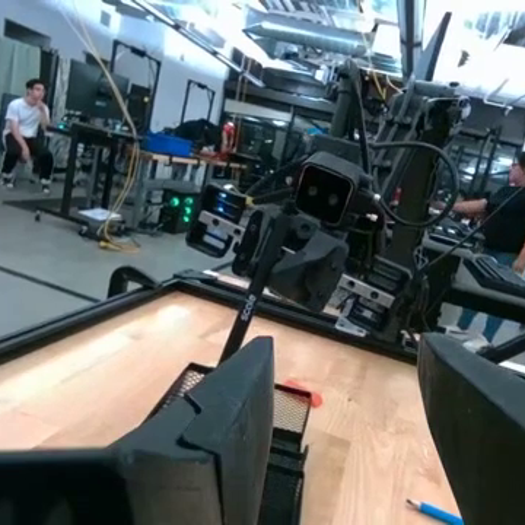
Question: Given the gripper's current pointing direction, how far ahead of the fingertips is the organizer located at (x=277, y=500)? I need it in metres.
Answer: approx. 0.178 meters

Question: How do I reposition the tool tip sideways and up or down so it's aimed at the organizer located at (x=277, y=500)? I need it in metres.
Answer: 0.030 meters left / 0.233 meters down

